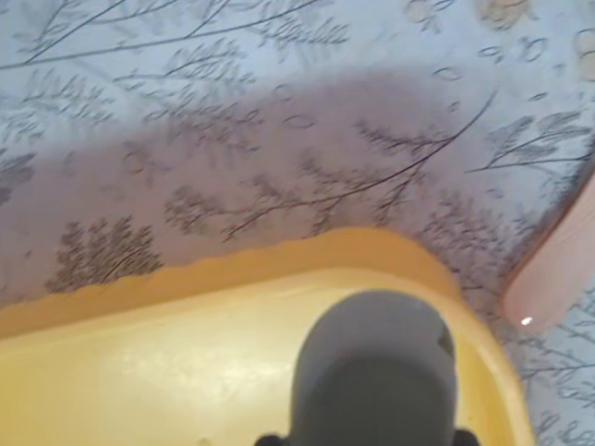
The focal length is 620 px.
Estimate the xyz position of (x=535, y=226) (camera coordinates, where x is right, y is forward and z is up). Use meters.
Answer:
(0.087, 0.221, -0.001)

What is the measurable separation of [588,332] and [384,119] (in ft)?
0.350

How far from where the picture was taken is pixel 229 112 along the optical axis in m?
0.225

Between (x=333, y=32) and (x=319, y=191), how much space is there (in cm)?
5.4

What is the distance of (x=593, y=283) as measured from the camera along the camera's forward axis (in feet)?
0.734

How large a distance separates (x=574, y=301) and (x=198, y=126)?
5.87 inches

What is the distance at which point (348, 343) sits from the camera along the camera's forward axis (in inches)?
3.35

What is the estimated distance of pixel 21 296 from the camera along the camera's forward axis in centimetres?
25.8

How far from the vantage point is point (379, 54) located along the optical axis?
21.1 cm

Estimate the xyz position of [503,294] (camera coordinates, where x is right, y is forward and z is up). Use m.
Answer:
(0.077, 0.227, -0.023)

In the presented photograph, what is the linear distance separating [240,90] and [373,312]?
150 mm

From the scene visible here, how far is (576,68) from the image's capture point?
0.203 metres

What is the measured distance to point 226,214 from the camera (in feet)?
0.776

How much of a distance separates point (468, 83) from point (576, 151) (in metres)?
0.045

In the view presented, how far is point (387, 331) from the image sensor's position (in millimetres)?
85

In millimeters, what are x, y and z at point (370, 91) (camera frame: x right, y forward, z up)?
(27, 216, 44)

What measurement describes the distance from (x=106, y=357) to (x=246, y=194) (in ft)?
0.272

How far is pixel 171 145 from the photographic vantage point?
232 millimetres
